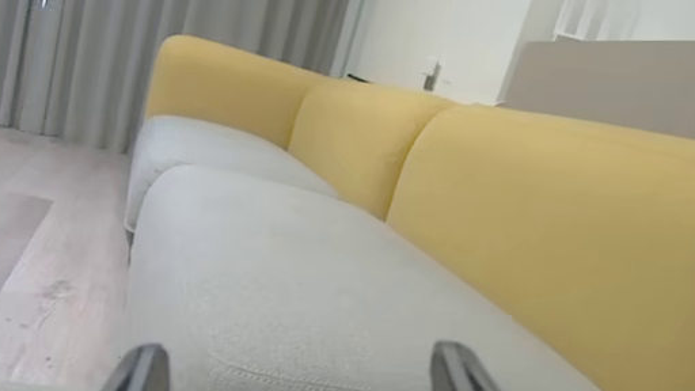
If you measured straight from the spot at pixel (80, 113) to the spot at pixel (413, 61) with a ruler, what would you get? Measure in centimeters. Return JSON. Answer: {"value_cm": 177.8}
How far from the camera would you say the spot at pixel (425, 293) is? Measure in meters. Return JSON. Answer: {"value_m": 0.959}
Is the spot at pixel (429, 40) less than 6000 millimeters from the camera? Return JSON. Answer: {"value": true}
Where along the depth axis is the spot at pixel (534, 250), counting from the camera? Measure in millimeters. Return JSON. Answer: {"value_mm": 1140}
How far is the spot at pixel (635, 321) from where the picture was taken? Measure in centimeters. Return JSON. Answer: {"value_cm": 88.6}
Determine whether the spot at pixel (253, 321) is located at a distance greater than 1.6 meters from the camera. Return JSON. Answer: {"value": false}
